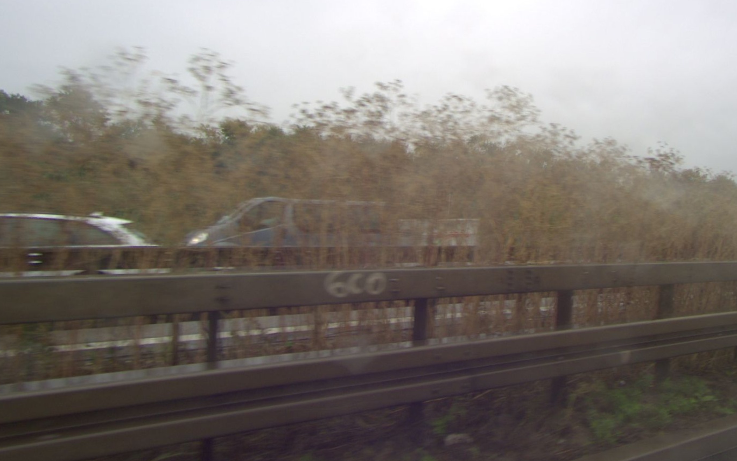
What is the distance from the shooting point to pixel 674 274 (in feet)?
14.8

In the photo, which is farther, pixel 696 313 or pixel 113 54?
pixel 696 313

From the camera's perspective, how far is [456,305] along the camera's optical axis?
14.3ft

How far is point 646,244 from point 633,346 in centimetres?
120

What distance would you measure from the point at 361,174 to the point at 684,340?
9.67 feet

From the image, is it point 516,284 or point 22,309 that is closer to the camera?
point 22,309

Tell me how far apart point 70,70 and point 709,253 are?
598cm

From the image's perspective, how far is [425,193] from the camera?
12.7ft

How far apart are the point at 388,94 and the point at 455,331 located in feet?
6.23

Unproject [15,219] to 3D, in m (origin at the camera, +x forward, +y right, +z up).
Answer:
(2.82, -1.79, 0.05)

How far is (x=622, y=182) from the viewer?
14.5 feet

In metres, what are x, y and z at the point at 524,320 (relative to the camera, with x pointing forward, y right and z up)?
(4.67, 1.40, -0.77)

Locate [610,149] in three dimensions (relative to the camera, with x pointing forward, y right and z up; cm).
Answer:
(468, 220, 71)

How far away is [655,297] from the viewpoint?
474cm

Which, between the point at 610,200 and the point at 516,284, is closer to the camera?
the point at 516,284

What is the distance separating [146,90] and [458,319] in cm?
279

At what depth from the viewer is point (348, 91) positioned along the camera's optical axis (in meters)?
4.00

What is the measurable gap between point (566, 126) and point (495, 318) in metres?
1.78

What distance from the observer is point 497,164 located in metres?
4.31

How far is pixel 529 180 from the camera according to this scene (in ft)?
14.0

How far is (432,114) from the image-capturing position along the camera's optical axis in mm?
4652

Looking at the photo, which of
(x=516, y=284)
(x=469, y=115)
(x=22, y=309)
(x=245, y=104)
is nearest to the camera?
(x=22, y=309)

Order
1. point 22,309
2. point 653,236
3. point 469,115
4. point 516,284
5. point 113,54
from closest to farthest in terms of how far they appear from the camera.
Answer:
point 22,309 → point 113,54 → point 516,284 → point 469,115 → point 653,236
